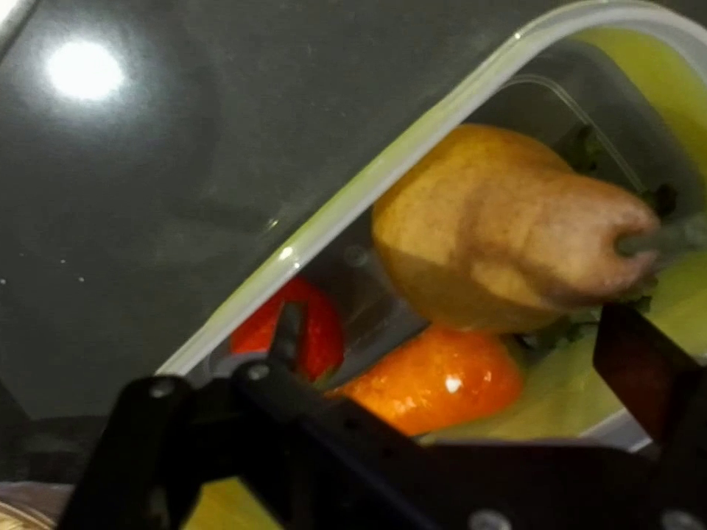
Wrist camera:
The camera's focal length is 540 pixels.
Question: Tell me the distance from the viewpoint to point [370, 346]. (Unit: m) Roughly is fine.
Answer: 0.23 metres

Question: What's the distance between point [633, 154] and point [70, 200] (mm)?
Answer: 217 millimetres

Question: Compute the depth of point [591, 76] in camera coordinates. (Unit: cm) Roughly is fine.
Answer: 18 centimetres

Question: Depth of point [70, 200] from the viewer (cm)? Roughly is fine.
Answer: 22 centimetres

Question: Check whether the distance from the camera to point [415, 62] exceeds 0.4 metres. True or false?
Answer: false

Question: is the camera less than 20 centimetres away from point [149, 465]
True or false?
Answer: true

